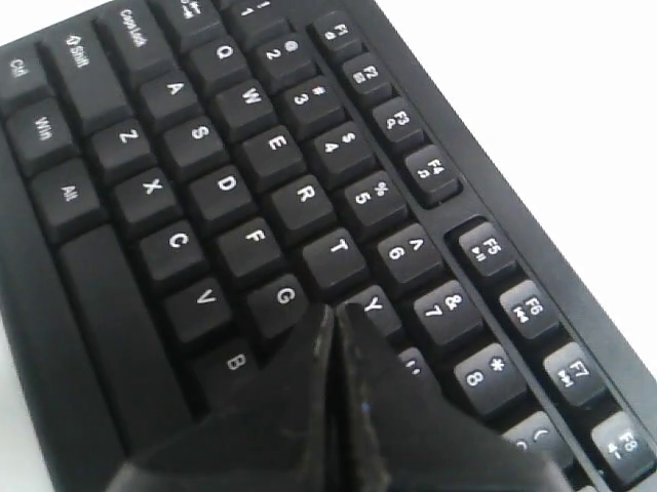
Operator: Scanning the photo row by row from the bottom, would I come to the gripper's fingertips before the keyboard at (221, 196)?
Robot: Yes.
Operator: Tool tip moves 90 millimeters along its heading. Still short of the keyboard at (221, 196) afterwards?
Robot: No.
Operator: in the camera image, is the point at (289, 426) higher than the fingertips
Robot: No.
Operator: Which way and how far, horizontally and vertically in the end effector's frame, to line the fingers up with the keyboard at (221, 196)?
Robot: 31 millimeters left and 31 millimeters up.
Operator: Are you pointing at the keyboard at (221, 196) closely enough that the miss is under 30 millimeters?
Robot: No.
